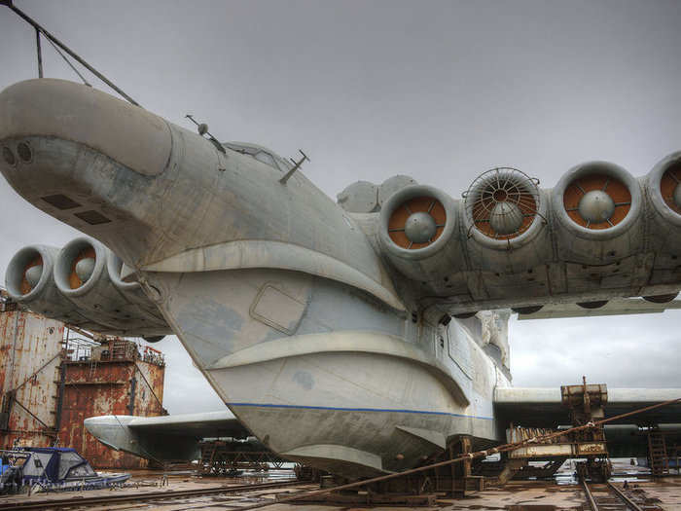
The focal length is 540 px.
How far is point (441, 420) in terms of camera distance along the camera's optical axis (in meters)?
11.1

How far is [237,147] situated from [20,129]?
135 inches

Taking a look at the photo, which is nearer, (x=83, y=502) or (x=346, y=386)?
(x=346, y=386)

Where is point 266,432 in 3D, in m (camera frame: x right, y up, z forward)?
(-1.12, -2.68, 8.11)

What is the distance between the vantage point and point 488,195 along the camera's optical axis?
913 cm

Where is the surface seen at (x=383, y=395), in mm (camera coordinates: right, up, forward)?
(753, -2436, 9328)

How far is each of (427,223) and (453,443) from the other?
5.86 metres

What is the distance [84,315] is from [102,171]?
6290mm

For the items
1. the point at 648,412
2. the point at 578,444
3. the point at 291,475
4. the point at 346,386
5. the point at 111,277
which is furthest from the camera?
the point at 291,475

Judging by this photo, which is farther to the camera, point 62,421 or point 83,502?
point 62,421

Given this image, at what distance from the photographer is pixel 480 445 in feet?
53.5

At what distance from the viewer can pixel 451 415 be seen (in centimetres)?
1174

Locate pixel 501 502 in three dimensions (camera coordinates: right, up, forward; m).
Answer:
(3.21, -4.92, 10.69)

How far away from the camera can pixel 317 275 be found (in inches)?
344

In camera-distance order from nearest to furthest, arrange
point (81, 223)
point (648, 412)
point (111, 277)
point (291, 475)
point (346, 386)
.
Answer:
point (81, 223) < point (346, 386) < point (111, 277) < point (648, 412) < point (291, 475)

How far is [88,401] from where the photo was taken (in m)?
27.2

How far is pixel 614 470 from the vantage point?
91.8 feet

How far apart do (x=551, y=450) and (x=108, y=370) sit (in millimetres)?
22579

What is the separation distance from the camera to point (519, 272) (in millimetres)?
9555

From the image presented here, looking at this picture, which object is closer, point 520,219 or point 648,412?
point 520,219

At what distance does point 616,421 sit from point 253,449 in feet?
47.6

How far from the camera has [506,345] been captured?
2473cm

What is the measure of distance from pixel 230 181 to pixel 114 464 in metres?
23.1
